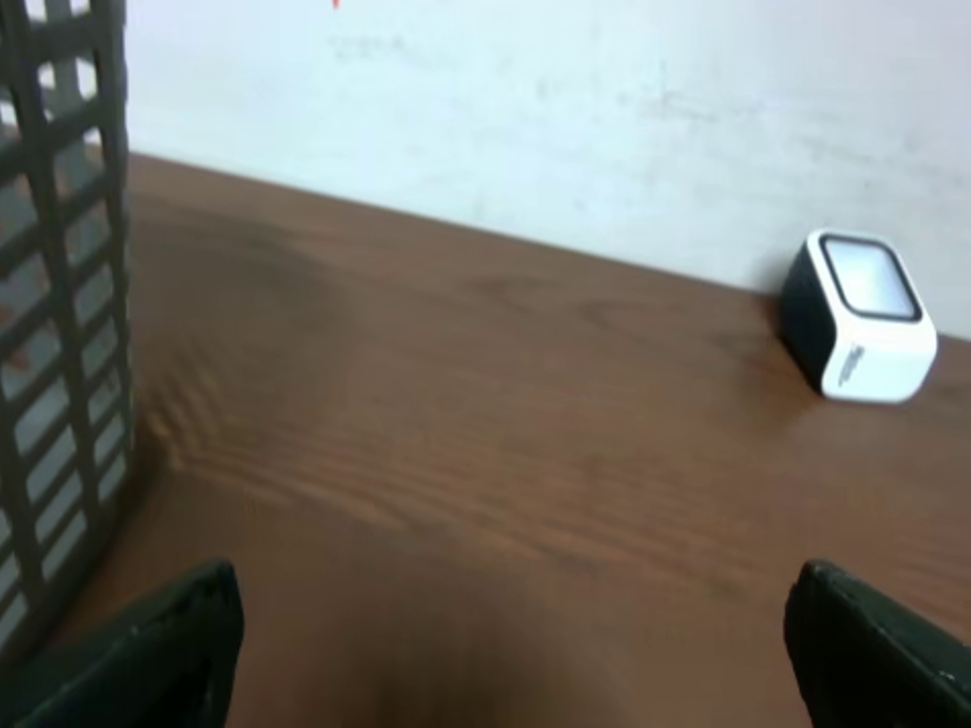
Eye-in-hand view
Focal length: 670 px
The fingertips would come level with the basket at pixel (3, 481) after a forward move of 8.5 centimeters.
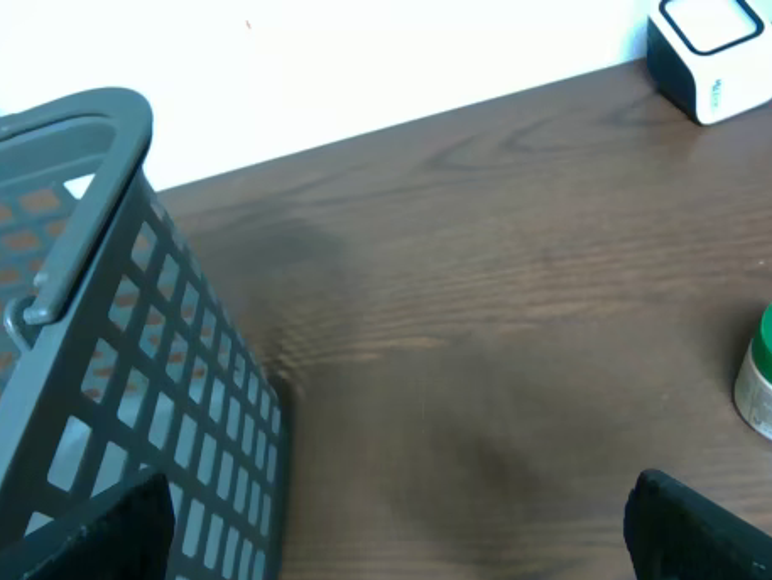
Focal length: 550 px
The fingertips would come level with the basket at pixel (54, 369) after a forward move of 8.2 centimeters.
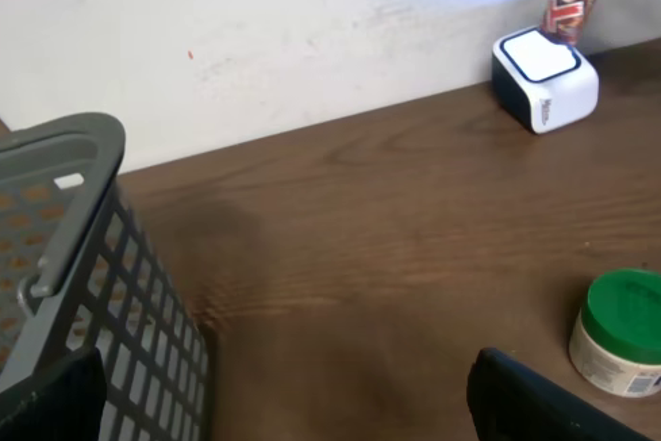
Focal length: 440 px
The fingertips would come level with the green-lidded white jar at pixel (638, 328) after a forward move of 16.4 centimeters.
